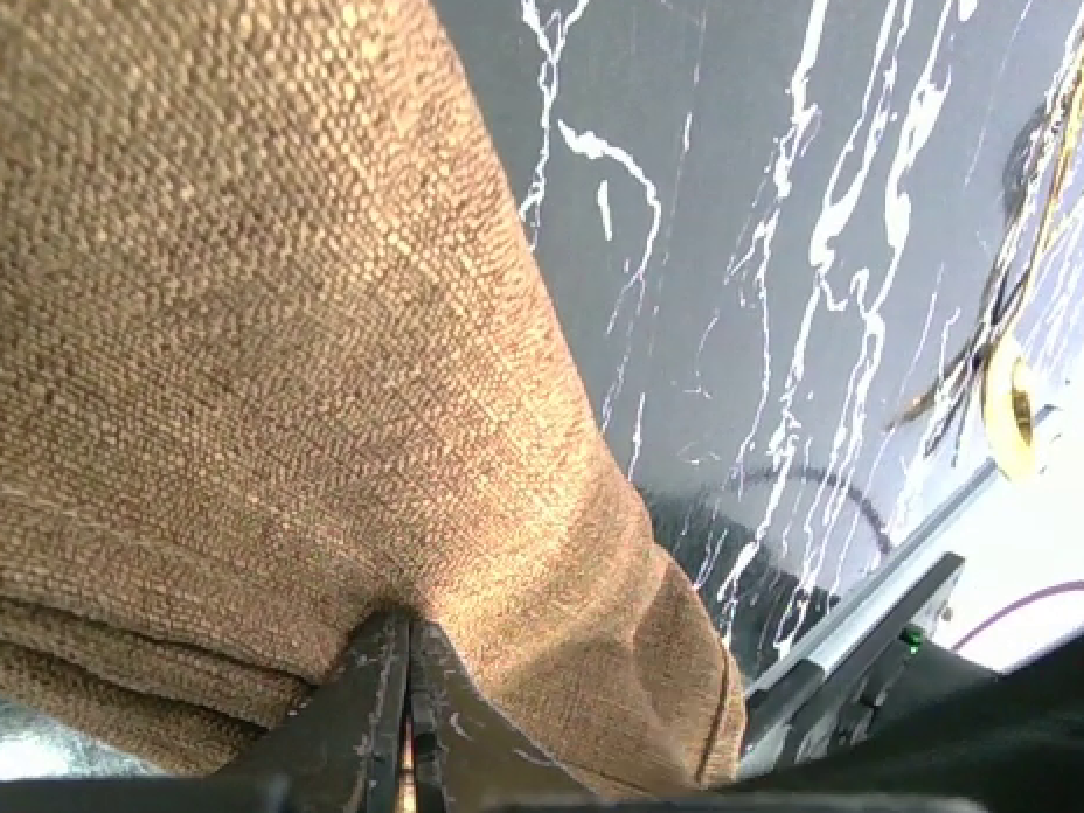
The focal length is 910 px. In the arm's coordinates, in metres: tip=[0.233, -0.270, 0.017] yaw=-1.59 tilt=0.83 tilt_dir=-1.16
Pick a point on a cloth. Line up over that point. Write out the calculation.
Cloth: at (120, 353)
Where the gripper would land: (368, 610)
Gap right in the image ~ -0.041 m
Gap up in the image ~ 0.060 m
Image right, in the arm's axes = (cos(yaw), sin(yaw)) = (cos(-1.59), sin(-1.59)) = (-0.019, -1.000)
Image up, in the arm's axes = (-sin(yaw), cos(yaw)) = (1.000, -0.019)
Move = gap right * image right + gap up * image up = -0.041 * (-0.019, -1.000) + 0.060 * (1.000, -0.019) = (0.061, 0.040) m
Target = tip + move = (0.233, -0.270) + (0.061, 0.040) = (0.294, -0.230) m
Length of the move = sqrt(0.061**2 + 0.040**2) = 0.073 m
Already lined up (within 0.02 m)? 0.073 >= 0.02, so no
